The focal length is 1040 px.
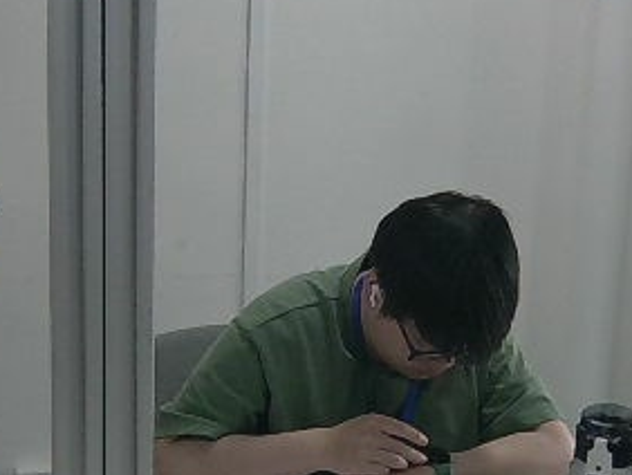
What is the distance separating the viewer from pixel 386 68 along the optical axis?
271.9 centimetres

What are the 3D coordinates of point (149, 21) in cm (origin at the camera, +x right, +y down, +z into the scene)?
(-9.5, -12.3, 62.0)

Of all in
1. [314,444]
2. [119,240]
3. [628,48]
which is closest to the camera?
[119,240]

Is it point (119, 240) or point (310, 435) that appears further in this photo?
point (310, 435)

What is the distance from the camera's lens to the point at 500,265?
1233mm

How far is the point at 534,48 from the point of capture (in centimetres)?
282.5

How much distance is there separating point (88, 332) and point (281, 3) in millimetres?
2089

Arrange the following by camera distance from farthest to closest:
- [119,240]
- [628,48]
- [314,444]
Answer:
[628,48]
[314,444]
[119,240]

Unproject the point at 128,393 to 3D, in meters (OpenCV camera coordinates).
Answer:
(-0.116, 0.096, 0.644)

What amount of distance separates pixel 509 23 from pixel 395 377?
162.3cm

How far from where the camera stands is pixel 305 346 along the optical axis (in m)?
1.425

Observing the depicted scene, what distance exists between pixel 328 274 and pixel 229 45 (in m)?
1.245

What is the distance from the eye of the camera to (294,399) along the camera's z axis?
1.422 metres

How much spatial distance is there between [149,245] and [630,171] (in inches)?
86.45

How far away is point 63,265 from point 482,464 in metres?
0.907

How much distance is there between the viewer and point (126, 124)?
62.6 centimetres

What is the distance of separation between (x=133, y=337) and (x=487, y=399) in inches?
36.90

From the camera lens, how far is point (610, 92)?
2.643 metres

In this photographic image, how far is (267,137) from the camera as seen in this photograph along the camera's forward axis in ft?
8.685

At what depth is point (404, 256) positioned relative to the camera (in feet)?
4.096

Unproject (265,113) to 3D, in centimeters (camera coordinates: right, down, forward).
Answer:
(-12.3, -30.5, 263.8)

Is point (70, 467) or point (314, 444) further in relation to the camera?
point (314, 444)

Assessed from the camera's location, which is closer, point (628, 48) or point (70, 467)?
point (70, 467)
